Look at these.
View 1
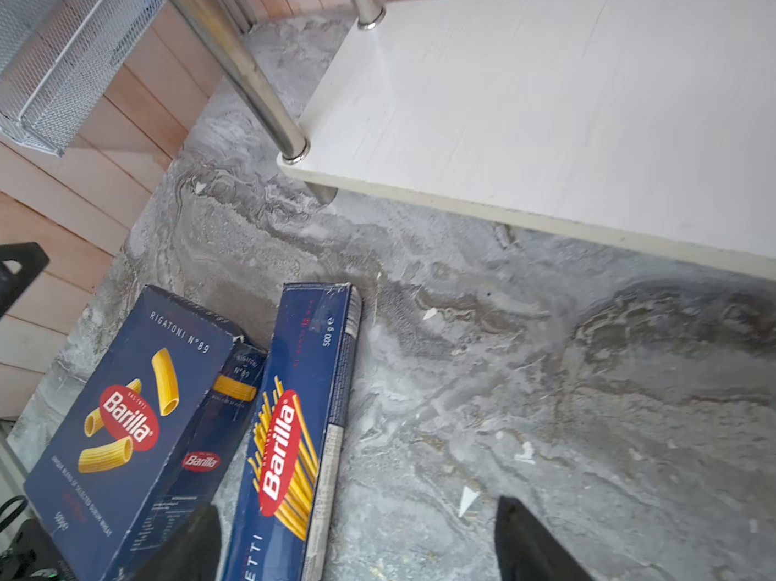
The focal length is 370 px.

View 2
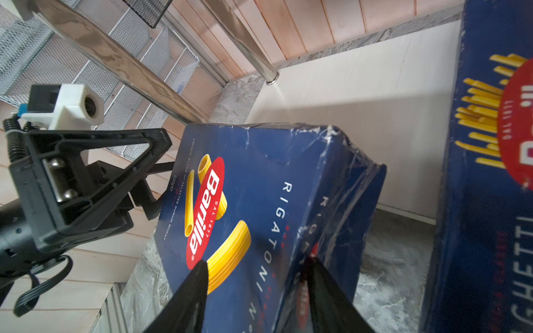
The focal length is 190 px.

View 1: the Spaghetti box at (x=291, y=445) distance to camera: 270 mm.
